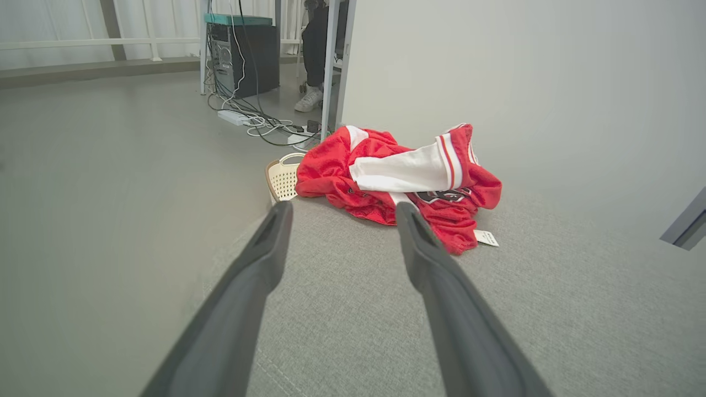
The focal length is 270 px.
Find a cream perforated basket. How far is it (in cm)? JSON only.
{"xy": [280, 172], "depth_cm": 88.1}
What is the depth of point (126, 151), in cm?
123.1
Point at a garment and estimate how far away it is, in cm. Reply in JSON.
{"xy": [368, 172], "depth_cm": 33.8}
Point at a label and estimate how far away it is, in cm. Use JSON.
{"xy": [483, 236], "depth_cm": 33.7}
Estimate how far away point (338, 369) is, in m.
0.211
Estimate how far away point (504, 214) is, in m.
0.393
